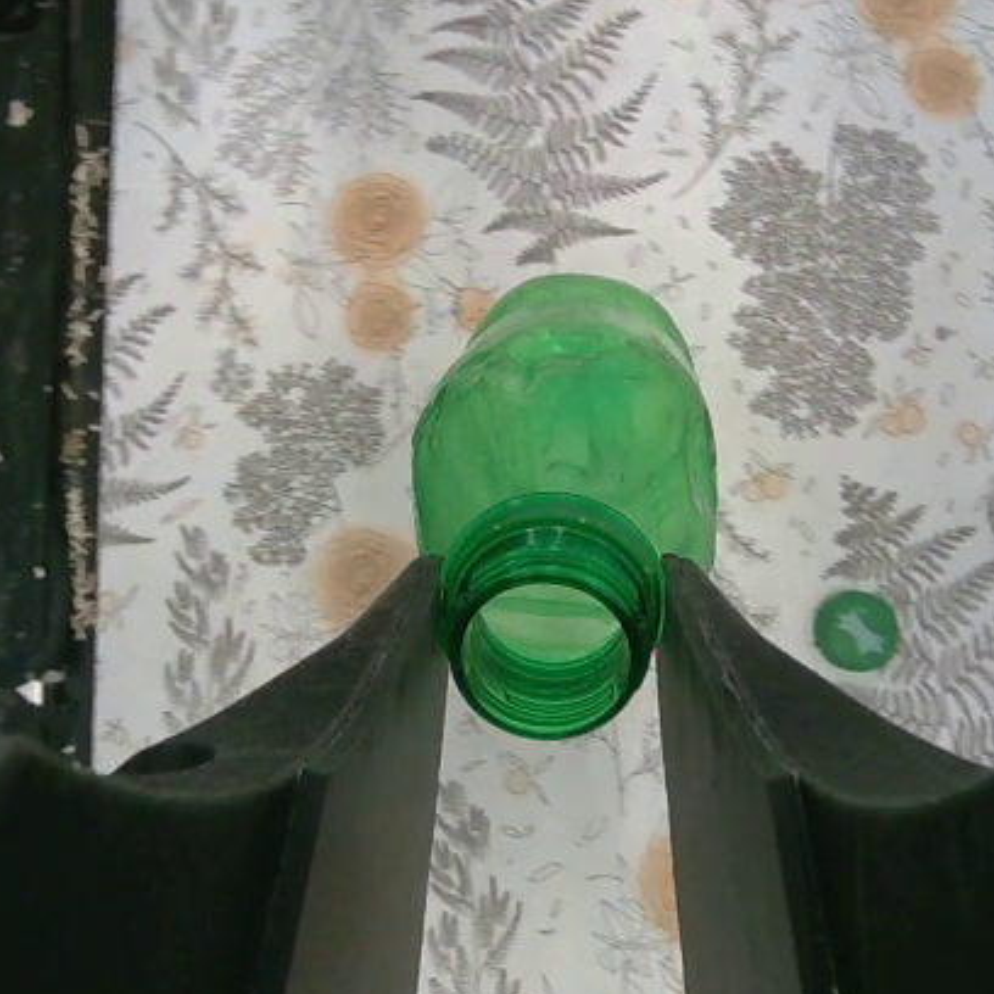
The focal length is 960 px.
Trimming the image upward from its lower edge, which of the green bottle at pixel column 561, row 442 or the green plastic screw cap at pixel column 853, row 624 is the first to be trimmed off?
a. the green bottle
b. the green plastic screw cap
b
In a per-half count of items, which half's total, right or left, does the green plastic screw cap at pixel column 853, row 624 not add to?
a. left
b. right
a
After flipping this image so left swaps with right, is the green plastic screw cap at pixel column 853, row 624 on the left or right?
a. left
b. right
a
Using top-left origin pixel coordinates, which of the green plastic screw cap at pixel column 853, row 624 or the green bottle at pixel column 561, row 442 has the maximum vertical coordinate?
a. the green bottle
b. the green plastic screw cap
b
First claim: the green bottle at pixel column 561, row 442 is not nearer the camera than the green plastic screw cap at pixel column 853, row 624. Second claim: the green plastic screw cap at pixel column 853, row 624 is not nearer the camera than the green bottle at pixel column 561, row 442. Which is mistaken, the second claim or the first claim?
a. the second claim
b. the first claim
b
